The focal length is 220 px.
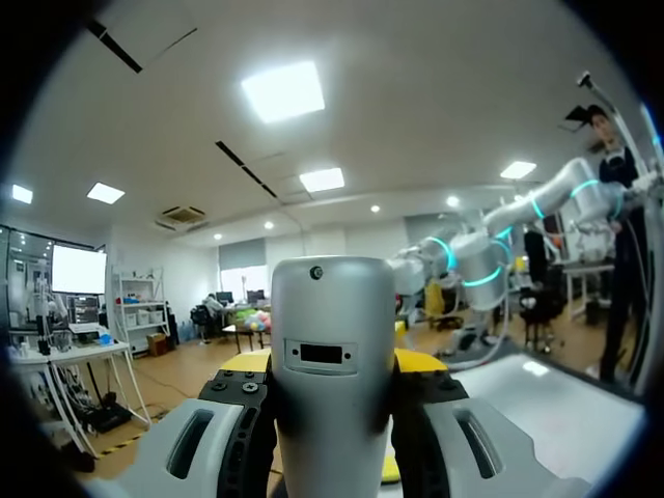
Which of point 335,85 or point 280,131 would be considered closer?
point 335,85

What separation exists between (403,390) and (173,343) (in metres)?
4.855

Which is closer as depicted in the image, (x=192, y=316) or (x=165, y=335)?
(x=165, y=335)

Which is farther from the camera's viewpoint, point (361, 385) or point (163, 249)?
point (163, 249)

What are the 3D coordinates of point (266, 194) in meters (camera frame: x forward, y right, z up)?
(3.369, -1.162, 1.019)

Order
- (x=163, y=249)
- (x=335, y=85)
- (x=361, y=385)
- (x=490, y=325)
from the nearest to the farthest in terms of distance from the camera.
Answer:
(x=361, y=385)
(x=335, y=85)
(x=490, y=325)
(x=163, y=249)

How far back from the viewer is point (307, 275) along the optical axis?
74 mm

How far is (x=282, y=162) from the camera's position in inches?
101.51

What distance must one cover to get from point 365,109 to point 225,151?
1.595 meters

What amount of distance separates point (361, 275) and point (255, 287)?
17.763 feet

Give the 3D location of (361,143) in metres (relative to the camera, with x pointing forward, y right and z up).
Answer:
(2.414, 0.296, 1.376)

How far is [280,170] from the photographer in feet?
9.084

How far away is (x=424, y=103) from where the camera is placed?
1.692 meters

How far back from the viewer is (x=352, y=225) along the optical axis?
492.9cm

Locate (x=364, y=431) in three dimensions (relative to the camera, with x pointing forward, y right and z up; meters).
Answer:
(0.067, 0.011, -0.070)

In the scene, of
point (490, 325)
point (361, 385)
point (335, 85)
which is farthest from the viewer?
point (490, 325)

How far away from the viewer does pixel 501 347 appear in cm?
56.7

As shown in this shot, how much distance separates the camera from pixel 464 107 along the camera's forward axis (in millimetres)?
1656

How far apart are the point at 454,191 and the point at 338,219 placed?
261.4 centimetres

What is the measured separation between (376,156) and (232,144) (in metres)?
1.817

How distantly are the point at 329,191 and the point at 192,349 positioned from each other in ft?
13.077

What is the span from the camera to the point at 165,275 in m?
3.699

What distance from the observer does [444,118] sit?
1898 millimetres
